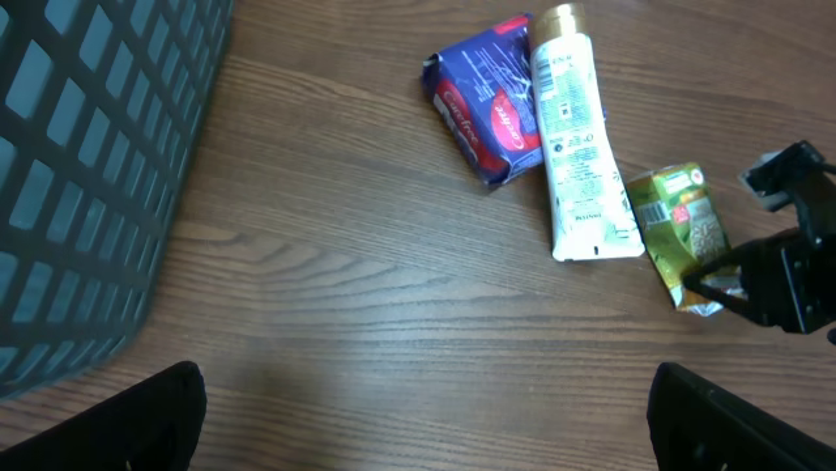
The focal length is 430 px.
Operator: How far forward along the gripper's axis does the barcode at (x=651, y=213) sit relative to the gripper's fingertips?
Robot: About 29.3 centimeters, forward only.
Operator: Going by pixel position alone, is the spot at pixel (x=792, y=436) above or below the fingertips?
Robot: In the image, the spot at pixel (x=792, y=436) is below the fingertips.
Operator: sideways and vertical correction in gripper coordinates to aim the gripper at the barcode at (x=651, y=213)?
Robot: To center the barcode at (x=651, y=213) on the tool axis, the gripper moves 21.6 centimeters right and 8.3 centimeters down.
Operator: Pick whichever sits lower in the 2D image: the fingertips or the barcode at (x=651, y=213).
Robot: In the 2D image, the fingertips appear lower than the barcode at (x=651, y=213).
